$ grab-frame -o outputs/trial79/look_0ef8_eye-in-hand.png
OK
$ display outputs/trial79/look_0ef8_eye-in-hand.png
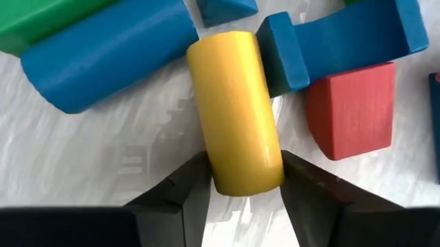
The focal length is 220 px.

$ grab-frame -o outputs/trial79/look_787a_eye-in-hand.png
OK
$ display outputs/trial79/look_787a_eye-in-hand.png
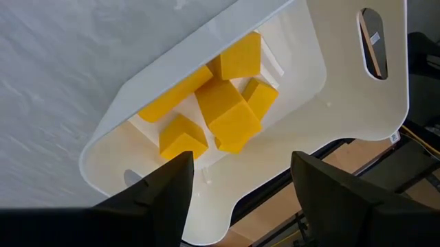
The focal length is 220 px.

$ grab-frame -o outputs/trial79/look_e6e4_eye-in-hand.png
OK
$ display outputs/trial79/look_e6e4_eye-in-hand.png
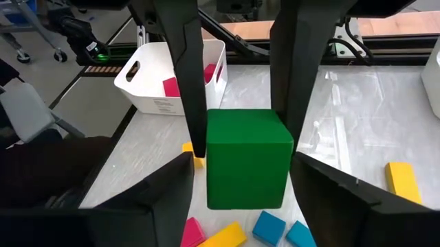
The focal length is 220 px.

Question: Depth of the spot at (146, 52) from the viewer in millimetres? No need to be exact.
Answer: Approximately 483 mm.

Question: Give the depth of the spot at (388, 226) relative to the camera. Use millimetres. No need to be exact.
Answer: Maybe 51 mm.

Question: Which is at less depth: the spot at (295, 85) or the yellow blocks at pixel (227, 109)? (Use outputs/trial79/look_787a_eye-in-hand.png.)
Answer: The yellow blocks at pixel (227, 109) are the nearer one.

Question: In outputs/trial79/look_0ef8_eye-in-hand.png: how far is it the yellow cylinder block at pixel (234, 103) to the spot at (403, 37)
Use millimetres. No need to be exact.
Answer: Close to 76 mm.

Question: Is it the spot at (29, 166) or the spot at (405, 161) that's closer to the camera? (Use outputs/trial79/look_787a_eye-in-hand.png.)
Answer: The spot at (29, 166), by the look of it.

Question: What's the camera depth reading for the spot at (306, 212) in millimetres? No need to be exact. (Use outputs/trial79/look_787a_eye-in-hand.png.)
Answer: Approximately 91 mm.

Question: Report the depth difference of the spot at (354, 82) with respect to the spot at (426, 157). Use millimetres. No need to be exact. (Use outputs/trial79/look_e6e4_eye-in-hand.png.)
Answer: Around 108 mm deeper.

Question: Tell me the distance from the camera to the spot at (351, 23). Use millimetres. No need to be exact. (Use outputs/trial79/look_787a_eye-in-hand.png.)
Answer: 155 mm, roughly.

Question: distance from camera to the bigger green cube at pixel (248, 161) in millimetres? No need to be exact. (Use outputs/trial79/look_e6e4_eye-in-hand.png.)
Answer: Somewhere near 77 mm.

